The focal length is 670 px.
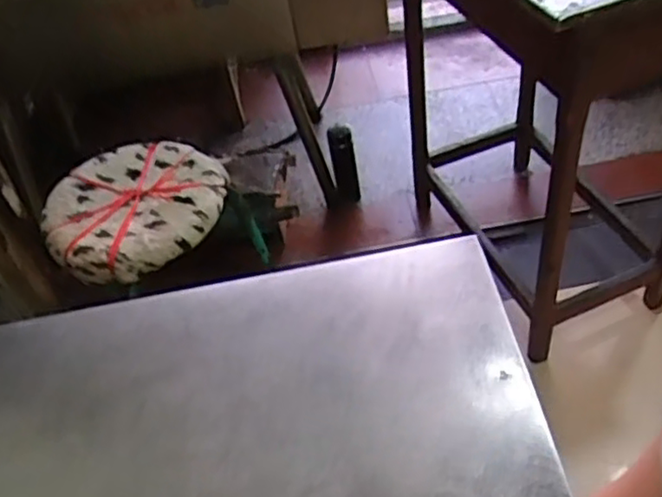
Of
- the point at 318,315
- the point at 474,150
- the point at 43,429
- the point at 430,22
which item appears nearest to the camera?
the point at 43,429

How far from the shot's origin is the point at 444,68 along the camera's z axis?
1.957m

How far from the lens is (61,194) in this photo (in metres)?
1.260

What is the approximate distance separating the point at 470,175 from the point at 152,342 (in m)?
1.136

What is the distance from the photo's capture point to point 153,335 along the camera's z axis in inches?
31.47

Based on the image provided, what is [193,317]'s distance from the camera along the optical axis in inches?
31.62

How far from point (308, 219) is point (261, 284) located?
0.955 meters

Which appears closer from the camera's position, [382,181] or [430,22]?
[382,181]

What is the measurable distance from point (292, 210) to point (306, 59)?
0.388m

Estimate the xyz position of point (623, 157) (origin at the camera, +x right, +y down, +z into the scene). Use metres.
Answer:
(0.759, -0.237, 1.684)

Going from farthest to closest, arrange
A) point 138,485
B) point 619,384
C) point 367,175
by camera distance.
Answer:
point 367,175
point 619,384
point 138,485

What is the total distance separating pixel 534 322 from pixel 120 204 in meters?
0.808

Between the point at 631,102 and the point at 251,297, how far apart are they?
1268mm

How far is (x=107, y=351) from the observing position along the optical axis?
31.32 inches

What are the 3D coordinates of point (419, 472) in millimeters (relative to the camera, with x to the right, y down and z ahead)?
(84, 210, 623)

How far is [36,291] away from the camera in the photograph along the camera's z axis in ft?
5.366

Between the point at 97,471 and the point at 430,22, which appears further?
the point at 430,22

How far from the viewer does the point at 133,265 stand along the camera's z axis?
1145mm

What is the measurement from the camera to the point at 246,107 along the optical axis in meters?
1.995

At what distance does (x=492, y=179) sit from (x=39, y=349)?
1236 mm

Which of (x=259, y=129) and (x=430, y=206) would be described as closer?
(x=430, y=206)

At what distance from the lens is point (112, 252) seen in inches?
45.36

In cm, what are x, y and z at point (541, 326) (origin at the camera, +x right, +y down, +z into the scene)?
(42.6, 15.8, 132.5)
